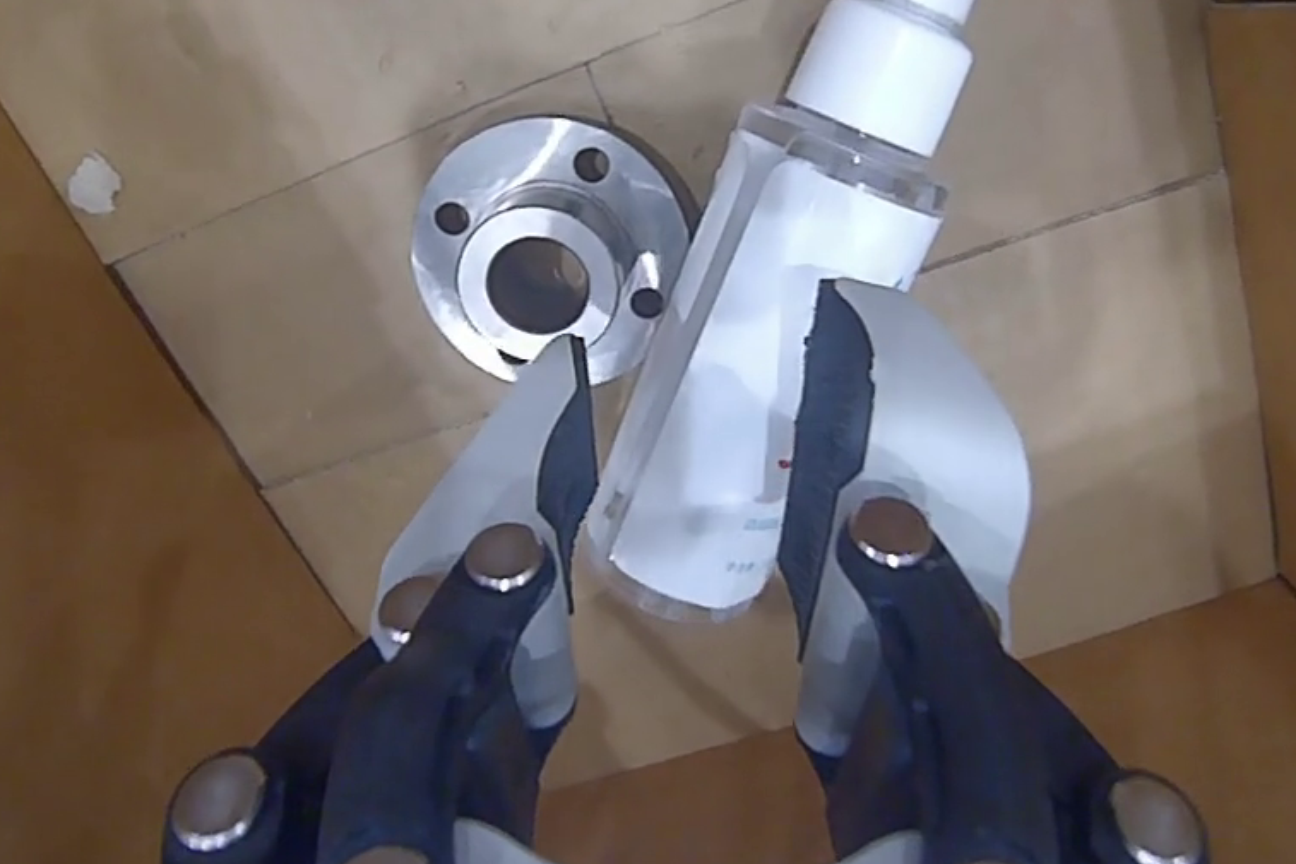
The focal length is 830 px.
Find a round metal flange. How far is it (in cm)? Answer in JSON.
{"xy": [543, 264], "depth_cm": 15.3}
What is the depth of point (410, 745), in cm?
6.9
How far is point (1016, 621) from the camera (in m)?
0.206
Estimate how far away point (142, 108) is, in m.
0.157
